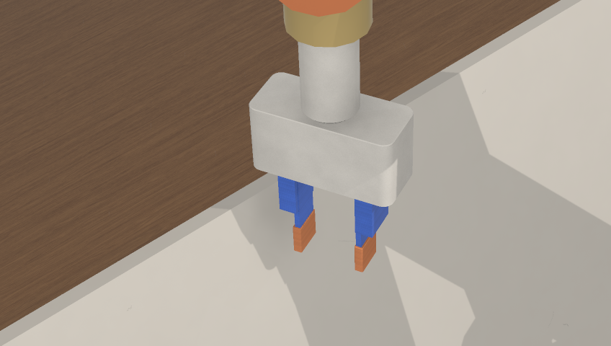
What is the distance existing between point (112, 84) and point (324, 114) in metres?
2.73

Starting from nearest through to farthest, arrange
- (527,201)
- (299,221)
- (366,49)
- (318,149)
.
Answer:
(318,149), (299,221), (527,201), (366,49)

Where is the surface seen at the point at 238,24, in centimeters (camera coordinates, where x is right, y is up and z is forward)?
(-18.1, 40.4, 383.4)

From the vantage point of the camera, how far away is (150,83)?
3.62m

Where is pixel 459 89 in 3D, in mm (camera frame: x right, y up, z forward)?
(134, 73, 1234)

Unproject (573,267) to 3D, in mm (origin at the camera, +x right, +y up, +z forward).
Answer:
(262, -93, 1381)

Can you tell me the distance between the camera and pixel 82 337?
1.06m

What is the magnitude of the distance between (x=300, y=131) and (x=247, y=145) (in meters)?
2.13

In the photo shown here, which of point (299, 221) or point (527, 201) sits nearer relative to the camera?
point (299, 221)

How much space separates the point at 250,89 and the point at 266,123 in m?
2.39

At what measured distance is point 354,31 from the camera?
0.96 meters

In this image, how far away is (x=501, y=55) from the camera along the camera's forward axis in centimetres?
125.4

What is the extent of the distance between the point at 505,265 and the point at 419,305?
0.348ft

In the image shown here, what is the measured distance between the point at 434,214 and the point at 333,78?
0.30 m

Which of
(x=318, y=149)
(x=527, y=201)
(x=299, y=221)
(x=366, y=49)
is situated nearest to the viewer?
(x=318, y=149)

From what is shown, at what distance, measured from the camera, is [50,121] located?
3573 millimetres

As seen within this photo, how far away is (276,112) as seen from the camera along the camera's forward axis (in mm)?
1032

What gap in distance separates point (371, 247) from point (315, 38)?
22.1 centimetres

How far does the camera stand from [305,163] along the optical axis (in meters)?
1.05

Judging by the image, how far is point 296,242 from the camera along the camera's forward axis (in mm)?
1125

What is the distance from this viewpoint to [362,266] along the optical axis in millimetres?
1106

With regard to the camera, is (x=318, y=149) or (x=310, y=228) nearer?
(x=318, y=149)
